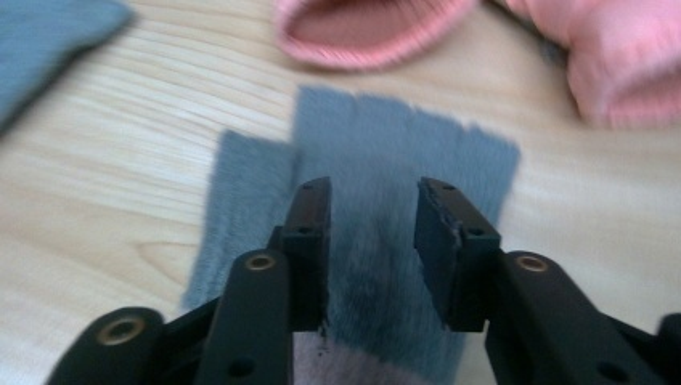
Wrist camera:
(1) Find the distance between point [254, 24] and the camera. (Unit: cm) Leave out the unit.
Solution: 18.1
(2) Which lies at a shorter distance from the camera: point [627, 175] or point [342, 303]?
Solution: point [342, 303]
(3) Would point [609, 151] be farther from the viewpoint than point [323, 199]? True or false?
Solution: True.
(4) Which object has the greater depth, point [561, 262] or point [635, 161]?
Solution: point [635, 161]
